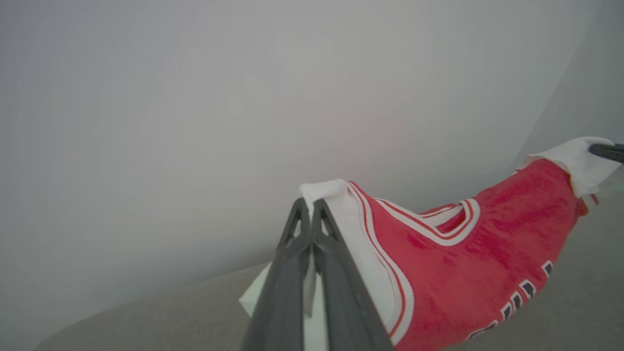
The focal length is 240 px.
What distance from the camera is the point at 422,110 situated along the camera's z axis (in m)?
0.413

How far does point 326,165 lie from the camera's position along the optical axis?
0.428 metres

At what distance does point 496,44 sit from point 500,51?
0.019m

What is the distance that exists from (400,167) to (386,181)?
0.039 m

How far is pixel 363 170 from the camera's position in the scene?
1.507 ft

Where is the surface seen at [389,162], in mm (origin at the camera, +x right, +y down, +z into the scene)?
(154, -6, 464)

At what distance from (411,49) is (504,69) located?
202mm

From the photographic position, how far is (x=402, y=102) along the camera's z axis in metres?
0.393

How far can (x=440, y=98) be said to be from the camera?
0.408 m

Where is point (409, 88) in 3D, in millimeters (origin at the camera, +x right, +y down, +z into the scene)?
(158, -121, 382)

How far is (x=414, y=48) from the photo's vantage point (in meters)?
0.346

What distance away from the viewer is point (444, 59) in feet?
1.203

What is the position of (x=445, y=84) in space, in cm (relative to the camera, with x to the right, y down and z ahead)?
(22.4, -13.4, 39.3)

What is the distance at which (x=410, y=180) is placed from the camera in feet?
1.670

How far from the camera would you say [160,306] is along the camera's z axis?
0.303 metres
